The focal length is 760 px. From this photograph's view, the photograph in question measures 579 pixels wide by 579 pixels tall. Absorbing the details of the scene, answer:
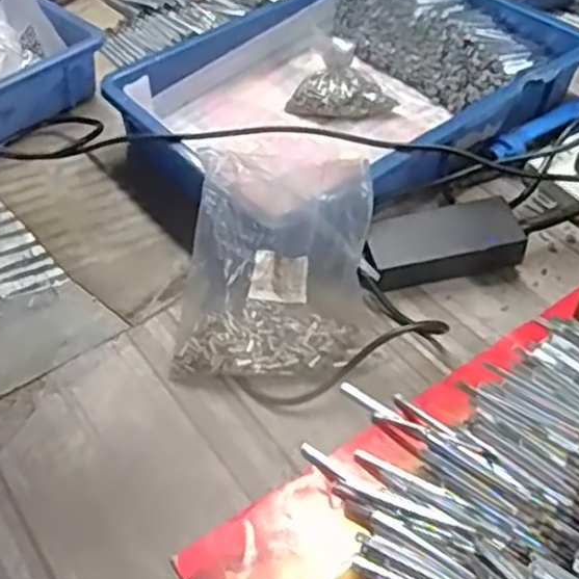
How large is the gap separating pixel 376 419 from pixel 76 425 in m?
0.226

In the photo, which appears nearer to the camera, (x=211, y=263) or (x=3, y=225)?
(x=211, y=263)

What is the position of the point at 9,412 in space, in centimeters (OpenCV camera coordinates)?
(-21.6, 9.4, 56.9)

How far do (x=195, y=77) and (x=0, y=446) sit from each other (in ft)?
1.441

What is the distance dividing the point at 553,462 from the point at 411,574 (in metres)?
0.120

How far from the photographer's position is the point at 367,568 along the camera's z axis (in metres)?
0.501

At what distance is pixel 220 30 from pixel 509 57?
0.293 metres

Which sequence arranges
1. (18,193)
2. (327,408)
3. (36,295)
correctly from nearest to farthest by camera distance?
(327,408), (36,295), (18,193)

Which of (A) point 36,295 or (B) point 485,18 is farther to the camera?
(B) point 485,18

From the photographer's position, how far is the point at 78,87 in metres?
0.805

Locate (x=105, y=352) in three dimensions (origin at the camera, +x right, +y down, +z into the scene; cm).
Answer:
(-15.1, 5.1, 60.9)

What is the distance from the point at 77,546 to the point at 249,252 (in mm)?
246

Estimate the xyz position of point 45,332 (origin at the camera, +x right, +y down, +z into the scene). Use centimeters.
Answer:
(-20.5, 3.5, 61.8)

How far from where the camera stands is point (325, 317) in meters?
0.628

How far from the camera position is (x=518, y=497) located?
51.6cm

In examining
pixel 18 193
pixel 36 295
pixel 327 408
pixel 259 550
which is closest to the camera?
pixel 259 550

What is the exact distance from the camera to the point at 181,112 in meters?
0.798

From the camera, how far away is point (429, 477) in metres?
0.535

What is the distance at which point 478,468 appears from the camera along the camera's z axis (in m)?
0.528

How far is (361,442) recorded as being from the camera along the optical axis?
569 millimetres

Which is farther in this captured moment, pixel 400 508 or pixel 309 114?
pixel 309 114

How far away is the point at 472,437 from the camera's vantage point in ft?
1.772

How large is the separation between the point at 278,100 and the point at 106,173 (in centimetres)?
21.2
